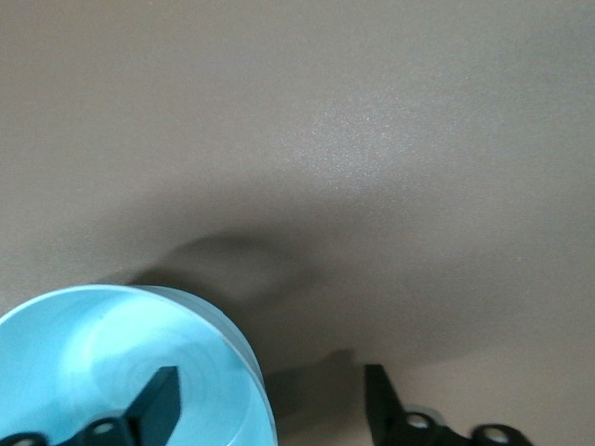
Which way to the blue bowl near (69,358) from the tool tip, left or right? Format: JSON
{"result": "left"}
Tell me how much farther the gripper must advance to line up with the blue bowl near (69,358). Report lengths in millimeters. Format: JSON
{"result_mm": 14}
